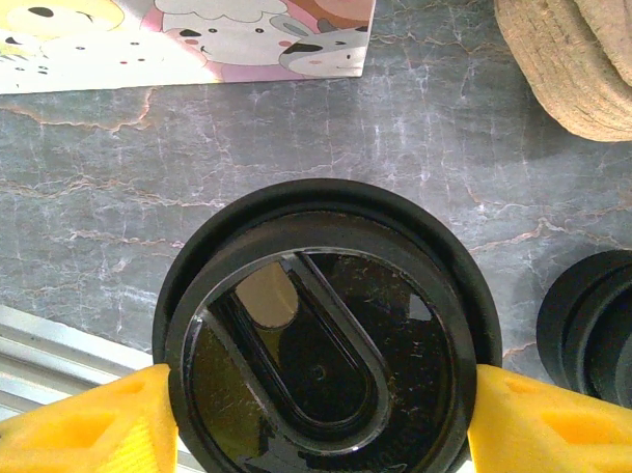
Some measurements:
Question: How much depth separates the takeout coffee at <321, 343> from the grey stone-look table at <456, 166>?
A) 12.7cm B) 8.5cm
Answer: A) 12.7cm

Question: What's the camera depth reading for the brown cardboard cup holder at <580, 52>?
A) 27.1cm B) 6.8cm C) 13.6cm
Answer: C) 13.6cm

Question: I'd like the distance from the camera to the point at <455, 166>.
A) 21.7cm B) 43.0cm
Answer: A) 21.7cm

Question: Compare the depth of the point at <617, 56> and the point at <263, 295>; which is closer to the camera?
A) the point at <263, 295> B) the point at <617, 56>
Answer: A) the point at <263, 295>

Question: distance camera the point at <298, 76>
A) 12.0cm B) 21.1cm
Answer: B) 21.1cm

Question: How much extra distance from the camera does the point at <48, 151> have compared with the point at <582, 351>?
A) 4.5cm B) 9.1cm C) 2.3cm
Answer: A) 4.5cm

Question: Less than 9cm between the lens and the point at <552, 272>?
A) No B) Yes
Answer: A) No

